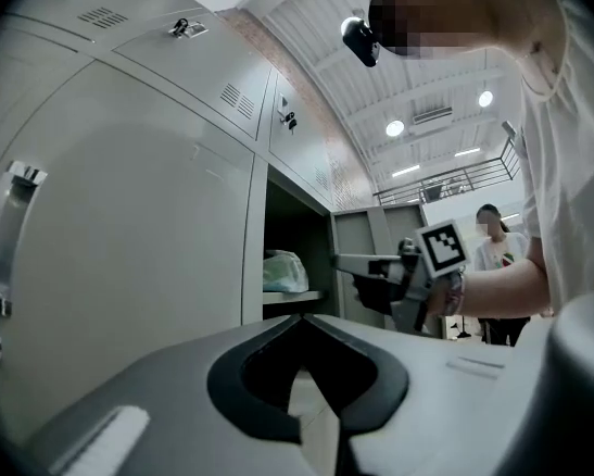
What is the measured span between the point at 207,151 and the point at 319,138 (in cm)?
49.2

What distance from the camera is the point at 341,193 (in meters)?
2.00

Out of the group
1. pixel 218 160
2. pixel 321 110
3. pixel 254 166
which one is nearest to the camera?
pixel 218 160

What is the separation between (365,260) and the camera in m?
0.22

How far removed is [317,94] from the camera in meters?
2.63

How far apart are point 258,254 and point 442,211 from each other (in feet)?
17.20

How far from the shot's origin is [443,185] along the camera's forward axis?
359.0 cm

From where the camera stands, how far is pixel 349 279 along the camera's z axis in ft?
1.31

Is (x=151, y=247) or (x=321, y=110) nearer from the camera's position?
(x=151, y=247)

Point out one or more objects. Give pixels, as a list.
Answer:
- ribbed ceiling (384, 50)

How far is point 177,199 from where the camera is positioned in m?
0.14

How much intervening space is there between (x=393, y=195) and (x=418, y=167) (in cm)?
163.9

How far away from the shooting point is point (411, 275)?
182 mm

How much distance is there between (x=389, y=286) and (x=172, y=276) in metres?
0.25

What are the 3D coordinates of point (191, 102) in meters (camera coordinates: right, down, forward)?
(-0.138, -0.178, 0.157)

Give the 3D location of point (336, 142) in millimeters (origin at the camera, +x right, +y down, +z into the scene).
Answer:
(661, -1618, 2518)

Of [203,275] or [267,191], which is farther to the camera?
[267,191]

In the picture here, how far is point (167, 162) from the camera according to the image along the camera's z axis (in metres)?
0.13
